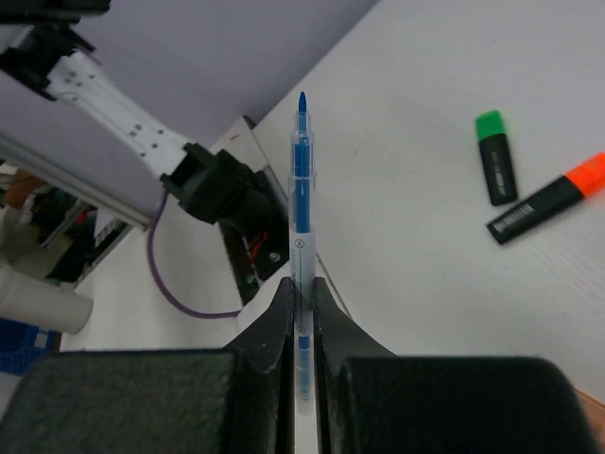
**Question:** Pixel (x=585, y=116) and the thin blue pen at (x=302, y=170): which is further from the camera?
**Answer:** Pixel (x=585, y=116).

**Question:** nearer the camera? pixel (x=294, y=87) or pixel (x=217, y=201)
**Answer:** Pixel (x=217, y=201).

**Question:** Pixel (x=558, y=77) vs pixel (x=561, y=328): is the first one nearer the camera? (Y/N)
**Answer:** N.

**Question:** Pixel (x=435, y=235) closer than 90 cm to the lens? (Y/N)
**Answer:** Y.

